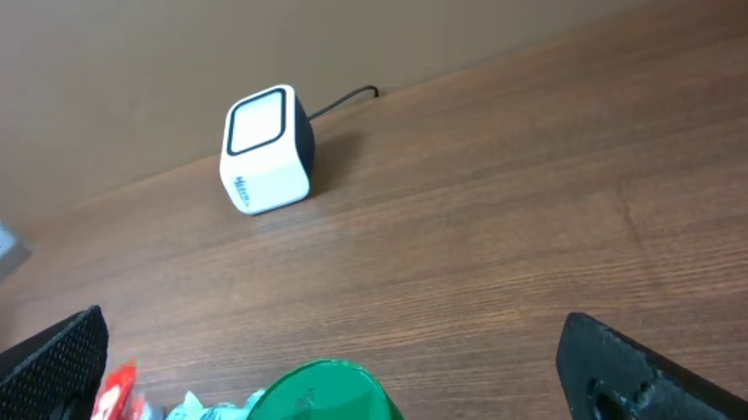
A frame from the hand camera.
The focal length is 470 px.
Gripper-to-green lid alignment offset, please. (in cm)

0.2 cm to the left, 9.1 cm down

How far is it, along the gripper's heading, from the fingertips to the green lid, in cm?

6.0 cm

